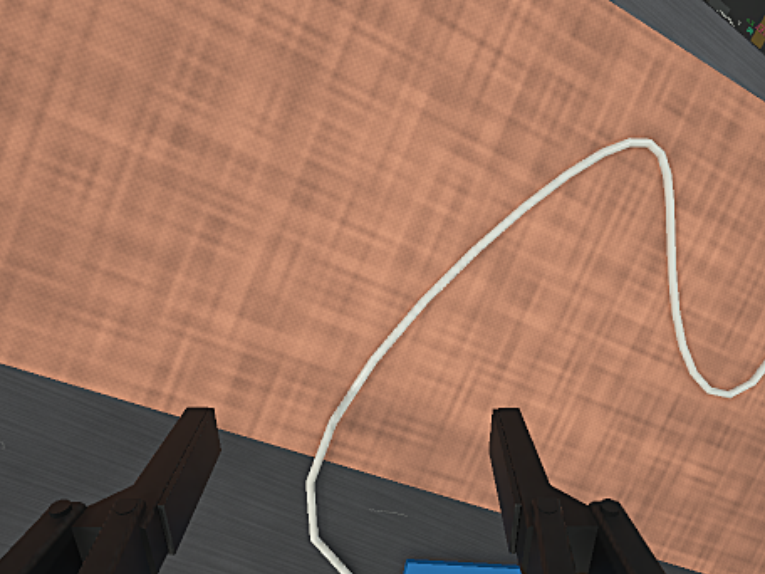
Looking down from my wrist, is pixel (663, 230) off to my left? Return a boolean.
false
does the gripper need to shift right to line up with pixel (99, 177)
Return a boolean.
false
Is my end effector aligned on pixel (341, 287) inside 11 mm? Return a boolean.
false
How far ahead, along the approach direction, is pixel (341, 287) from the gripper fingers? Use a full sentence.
The forward distance from the fingertips along the tool axis to pixel (341, 287) is 5.5 cm.
